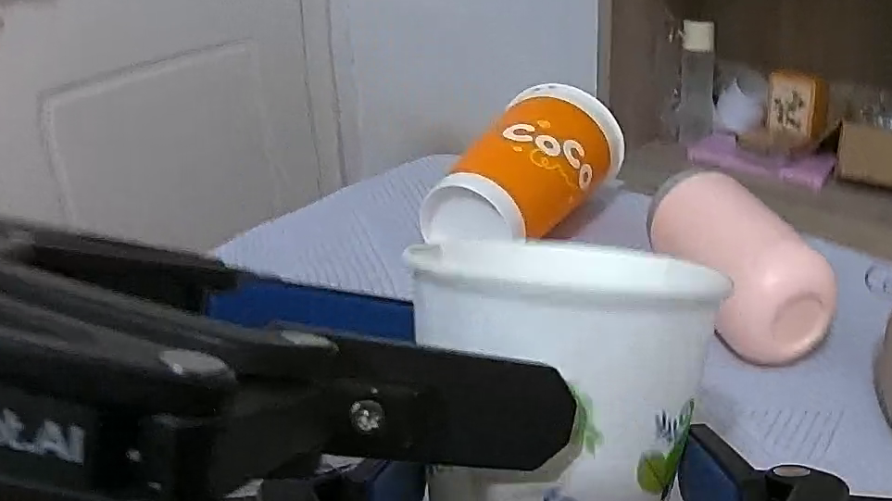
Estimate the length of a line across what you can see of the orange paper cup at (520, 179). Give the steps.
Real size ≈ 6.8 cm
Endpoints: (481, 135), (559, 222)
Size in the image = √((559 − 481)² + (222 − 135)²) = 117 px
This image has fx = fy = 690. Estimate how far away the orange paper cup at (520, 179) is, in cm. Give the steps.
Depth = focal length × real size / size in the image = 690 × 6.8 / 117 = 40.1 cm
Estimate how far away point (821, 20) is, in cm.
82.3
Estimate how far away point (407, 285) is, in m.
0.370
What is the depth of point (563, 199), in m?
0.392
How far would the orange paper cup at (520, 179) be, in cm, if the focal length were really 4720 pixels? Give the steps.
Depth = focal length × real size / size in the image = 4720 × 6.8 / 117 = 274.3 cm
